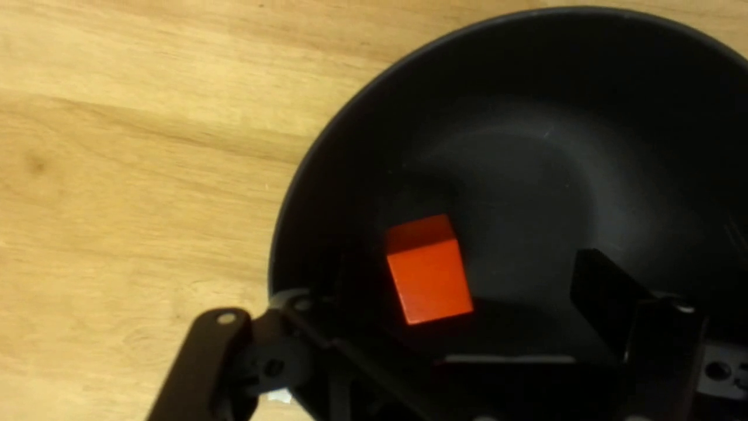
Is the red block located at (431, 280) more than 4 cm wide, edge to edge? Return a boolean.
False

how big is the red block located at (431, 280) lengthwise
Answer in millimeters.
Roughly 43 mm

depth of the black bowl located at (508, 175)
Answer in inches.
Roughly 7.3 in

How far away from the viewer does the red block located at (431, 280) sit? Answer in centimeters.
Roughly 16.7 cm

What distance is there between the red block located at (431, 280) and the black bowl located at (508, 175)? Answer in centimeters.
Roughly 5.9 cm

